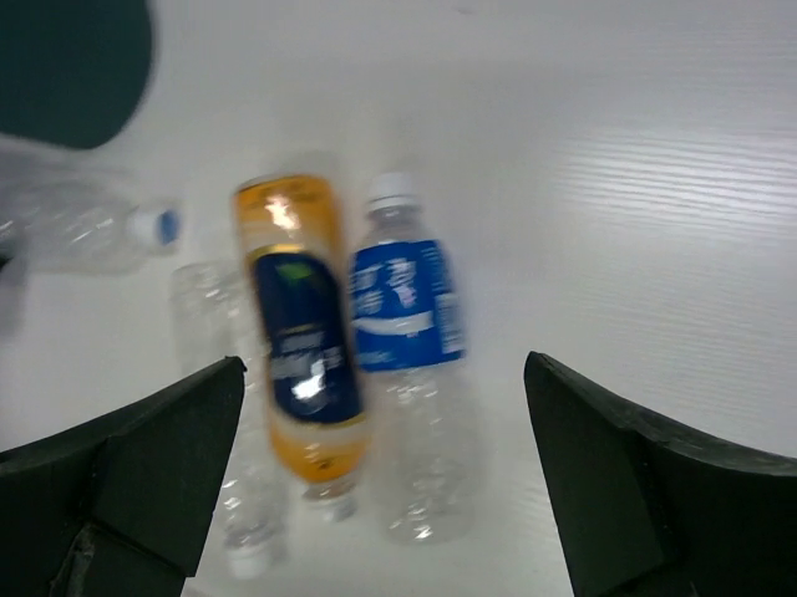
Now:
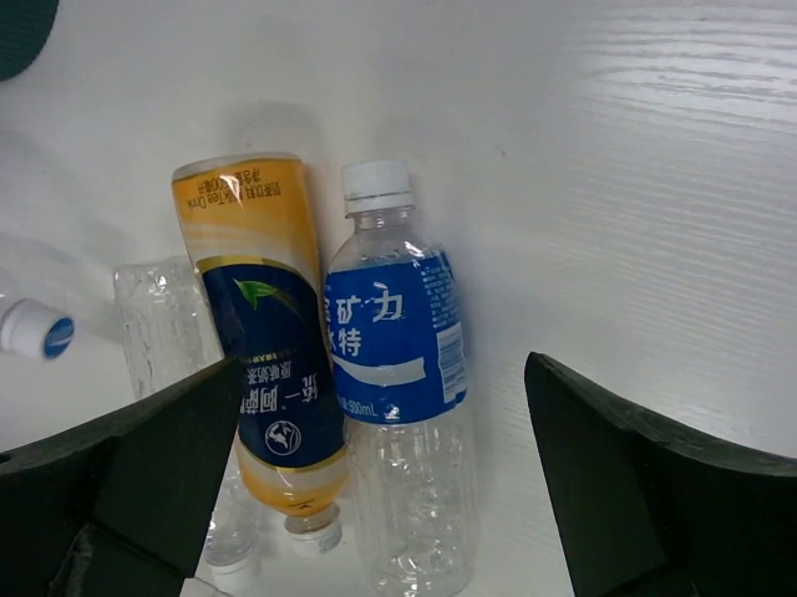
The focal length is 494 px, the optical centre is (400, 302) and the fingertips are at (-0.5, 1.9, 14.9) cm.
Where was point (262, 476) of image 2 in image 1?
[290, 436]
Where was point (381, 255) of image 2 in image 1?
[395, 239]
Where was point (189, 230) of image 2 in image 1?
[246, 228]
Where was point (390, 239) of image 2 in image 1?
[401, 231]
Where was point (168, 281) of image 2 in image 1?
[218, 281]
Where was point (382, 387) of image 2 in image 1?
[395, 336]
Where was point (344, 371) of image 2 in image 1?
[363, 331]
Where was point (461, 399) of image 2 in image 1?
[458, 358]
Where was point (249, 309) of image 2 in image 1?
[288, 288]
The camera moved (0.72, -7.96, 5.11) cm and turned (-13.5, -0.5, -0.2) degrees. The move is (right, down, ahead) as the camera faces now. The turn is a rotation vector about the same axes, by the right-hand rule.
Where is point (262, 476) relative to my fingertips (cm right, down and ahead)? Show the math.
Match in image 1: (290, 436)
Lens distortion: small
Without the rotation = (290, 436) rotated by (13.5, 0.5, 0.2) degrees = (298, 316)
Parallax in y = 316 - 476 = -160 px
Pixels from centre = 316 - 302 = 14 px
Depth = (focal length * move down - pixels from centre * move ahead) / parallax = (494 * (-7.96) - 14 * 5.11) / (-160) = (-3932.24 - 71.54) / (-160) = -4003.78 / (-160) = 25.0 cm
Right of the camera = (x - centre x) * depth / focal length = (262 - 400) * 25.0 / 494 = -7.0 cm
Down from the camera = (y - centre y) * depth / focal length = (476 - 302) * 25.0 / 494 = 8.8 cm
From the fingertips = (right, down, depth) - fingertips = (-7.0, 8.8, 25.0) - (-0.5, 1.9, 14.9) = (-6.5, 6.9, 10.1) cm
Is that point where the fingertips would close? no
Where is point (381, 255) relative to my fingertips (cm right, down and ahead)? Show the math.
Match in image 1: (395, 239)
Lens distortion: small
Without the rotation = (395, 239) rotated by (13.5, 0.5, 0.2) degrees = (400, 115)
Parallax in y = 115 - 255 = -140 px
Pixels from centre = 115 - 302 = -187 px
Depth = (focal length * move down - pixels from centre * move ahead) / parallax = (494 * (-7.96) - (-187) * 5.11) / (-140) = (-3932.24 - (-955.57)) / (-140) = -2976.67 / (-140) = 21.3 cm
Right of the camera = (x - centre x) * depth / focal length = (381 - 400) * 21.3 / 494 = -0.8 cm
Down from the camera = (y - centre y) * depth / focal length = (255 - 302) * 21.3 / 494 = -2.0 cm
From the fingertips = (right, down, depth) - fingertips = (-0.8, -2.0, 21.3) - (-0.5, 1.9, 14.9) = (-0.3, -3.9, 6.4) cm
Is that point where the fingertips would close? no
